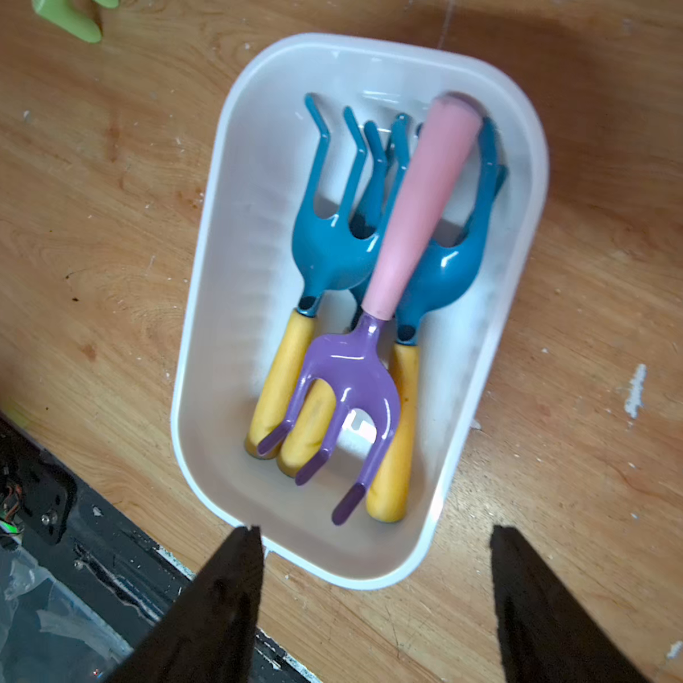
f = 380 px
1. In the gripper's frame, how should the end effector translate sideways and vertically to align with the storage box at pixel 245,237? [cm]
left by 8.6 centimetres, up by 3.2 centimetres
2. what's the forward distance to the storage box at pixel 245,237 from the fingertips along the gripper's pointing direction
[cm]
16.9 centimetres
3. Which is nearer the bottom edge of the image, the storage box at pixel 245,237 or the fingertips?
the fingertips
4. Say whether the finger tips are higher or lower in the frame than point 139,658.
higher
